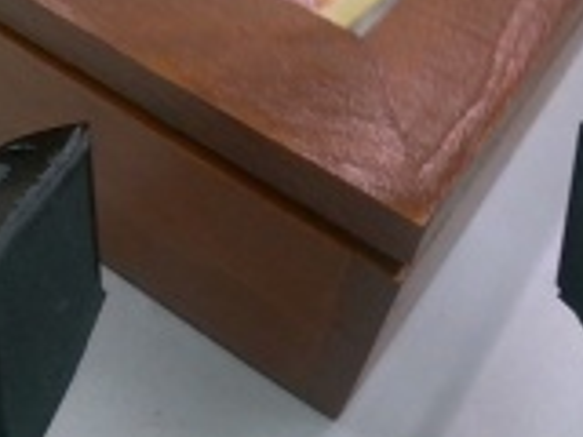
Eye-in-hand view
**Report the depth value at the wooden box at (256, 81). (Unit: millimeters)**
Looks like 101 mm.

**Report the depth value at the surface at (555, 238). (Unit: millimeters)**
Looks like 172 mm.

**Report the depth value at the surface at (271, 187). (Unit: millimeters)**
Looks like 104 mm.

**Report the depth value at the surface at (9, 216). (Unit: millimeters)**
Looks like 77 mm.

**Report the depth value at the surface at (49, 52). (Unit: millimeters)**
Looks like 113 mm.

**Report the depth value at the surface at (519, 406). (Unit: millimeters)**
Looks like 149 mm.

